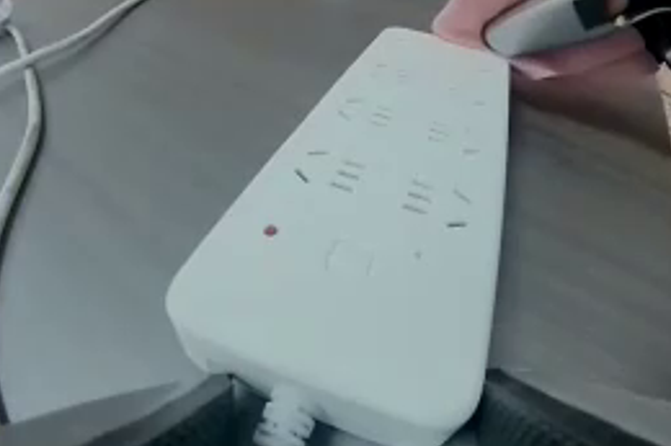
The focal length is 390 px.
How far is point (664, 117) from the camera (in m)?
0.271
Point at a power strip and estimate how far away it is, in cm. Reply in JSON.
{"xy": [341, 287], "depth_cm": 9.5}
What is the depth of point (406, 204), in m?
0.128
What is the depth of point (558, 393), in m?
0.069
